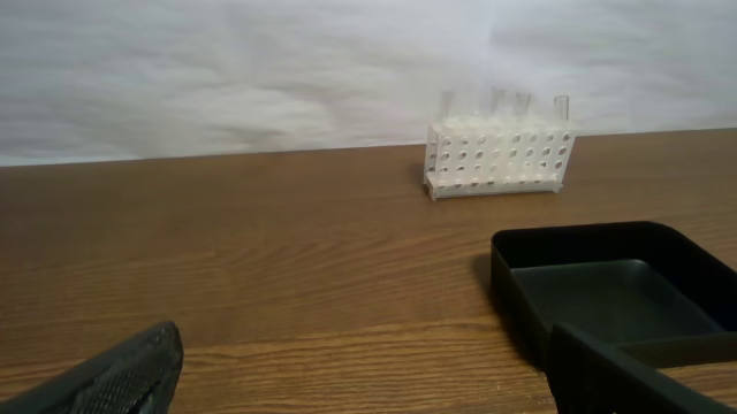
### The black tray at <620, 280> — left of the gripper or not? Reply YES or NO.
NO.

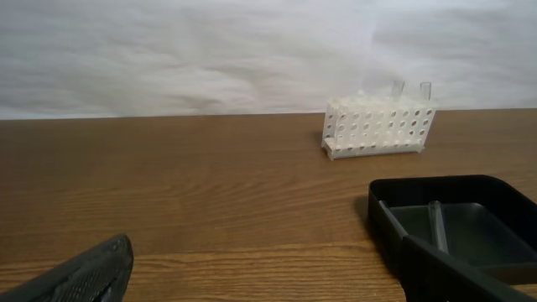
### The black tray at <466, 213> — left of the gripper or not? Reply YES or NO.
NO.

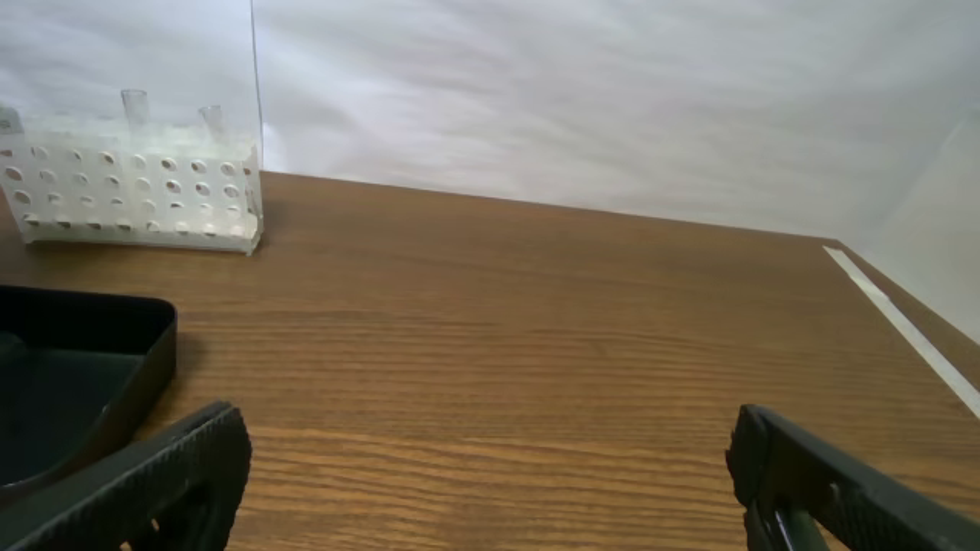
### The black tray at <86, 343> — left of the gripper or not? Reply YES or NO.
YES.

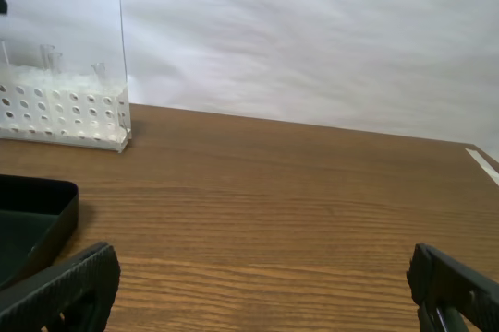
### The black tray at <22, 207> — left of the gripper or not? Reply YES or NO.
YES.

